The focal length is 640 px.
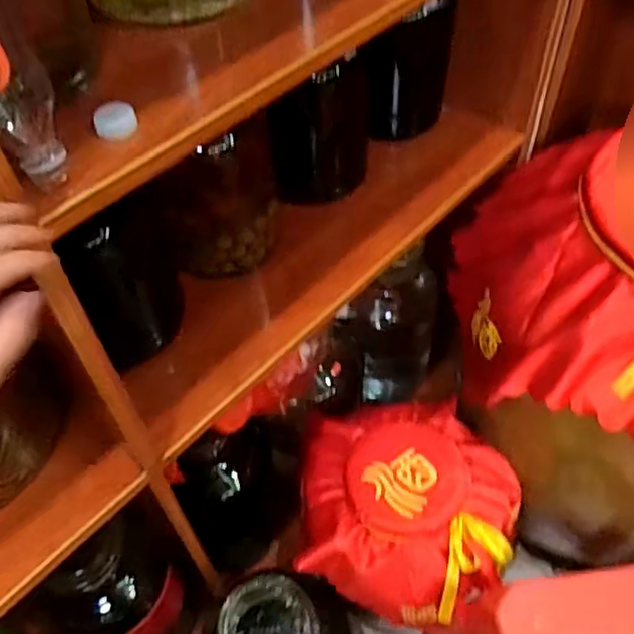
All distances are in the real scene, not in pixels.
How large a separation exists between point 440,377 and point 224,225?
2.487 feet

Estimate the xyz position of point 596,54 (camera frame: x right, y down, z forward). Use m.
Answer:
(0.492, -0.462, 1.122)

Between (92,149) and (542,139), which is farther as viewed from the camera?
(542,139)

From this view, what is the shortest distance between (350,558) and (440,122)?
0.691 meters

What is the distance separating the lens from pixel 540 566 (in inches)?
49.97

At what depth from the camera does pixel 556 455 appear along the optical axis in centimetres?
100.1

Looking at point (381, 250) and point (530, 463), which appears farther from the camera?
point (530, 463)

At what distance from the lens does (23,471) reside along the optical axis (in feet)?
2.185

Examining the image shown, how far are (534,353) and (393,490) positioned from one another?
1.004 ft

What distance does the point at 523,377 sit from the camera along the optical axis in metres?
0.860

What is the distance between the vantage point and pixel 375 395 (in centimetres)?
172.8

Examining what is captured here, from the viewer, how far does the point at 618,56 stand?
1.102 m

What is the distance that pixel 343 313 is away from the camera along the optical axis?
1.211 meters

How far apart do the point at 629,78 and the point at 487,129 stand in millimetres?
332

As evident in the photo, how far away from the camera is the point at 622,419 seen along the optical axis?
2.602ft

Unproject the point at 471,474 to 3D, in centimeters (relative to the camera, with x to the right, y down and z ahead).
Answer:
(24.6, 25.1, 101.2)

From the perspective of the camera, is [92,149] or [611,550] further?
[611,550]

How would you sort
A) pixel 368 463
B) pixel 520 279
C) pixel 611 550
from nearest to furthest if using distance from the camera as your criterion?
pixel 520 279 → pixel 368 463 → pixel 611 550

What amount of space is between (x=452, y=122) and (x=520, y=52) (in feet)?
0.466

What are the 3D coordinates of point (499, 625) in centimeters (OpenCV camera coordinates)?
(24.7, 41.8, 86.3)

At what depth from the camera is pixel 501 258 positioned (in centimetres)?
92.5

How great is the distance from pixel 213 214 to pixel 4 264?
494 millimetres

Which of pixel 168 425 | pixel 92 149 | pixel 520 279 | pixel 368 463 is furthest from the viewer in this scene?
pixel 368 463
